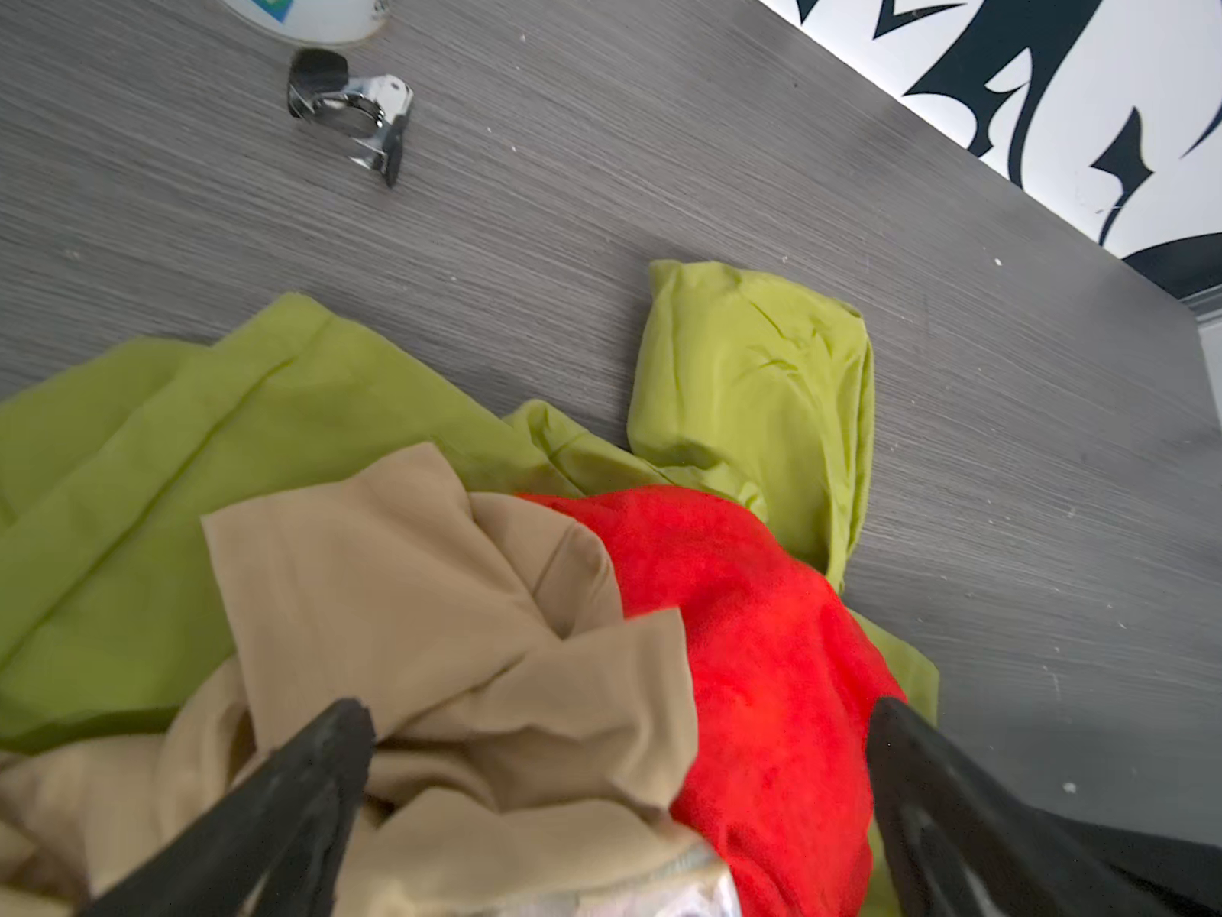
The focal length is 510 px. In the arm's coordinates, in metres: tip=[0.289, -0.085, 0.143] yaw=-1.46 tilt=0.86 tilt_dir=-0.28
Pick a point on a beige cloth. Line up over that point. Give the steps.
Beige cloth: pixel (431, 600)
Where the gripper would land: (544, 704)
Error right in the image ≈ -0.027 m
Error up in the image ≈ 0.023 m
Image right, in the arm's axes = (cos(yaw), sin(yaw)) = (cos(-1.46), sin(-1.46)) = (0.111, -0.994)
Image up, in the arm's axes = (-sin(yaw), cos(yaw)) = (0.994, 0.111)
Move = error right × image right + error up × image up = -0.027 × (0.111, -0.994) + 0.023 × (0.994, 0.111) = (0.020, 0.029) m
New position = tip + move = (0.289, -0.085) + (0.020, 0.029) = (0.309, -0.056) m
Length of the move = √(0.020² + 0.029²) = 0.035 m
Lined up before the move (within 0.02 m)? 0.035 ≥ 0.02, so no
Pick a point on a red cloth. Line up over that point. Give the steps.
Red cloth: pixel (793, 676)
Where the gripper would land: (544, 704)
Error right in the image ≈ 0.101 m
Error up in the image ≈ -0.001 m
Image right, in the arm's axes = (cos(yaw), sin(yaw)) = (cos(-1.46), sin(-1.46)) = (0.111, -0.994)
Image up, in the arm's axes = (-sin(yaw), cos(yaw)) = (0.994, 0.111)
Move = error right × image right + error up × image up = 0.101 × (0.111, -0.994) + (-0.001) × (0.994, 0.111) = (0.010, -0.101) m
New position = tip + move = (0.289, -0.085) + (0.010, -0.101) = (0.299, -0.186) m
Length of the move = √(0.010² + (-0.101)²) = 0.101 m
Lined up before the move (within 0.02 m)? 0.101 ≥ 0.02, so no
